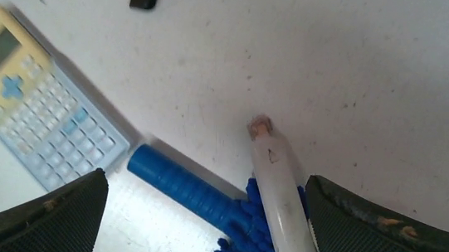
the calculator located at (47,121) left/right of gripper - Left.
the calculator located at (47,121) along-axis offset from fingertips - 9.4 centimetres.
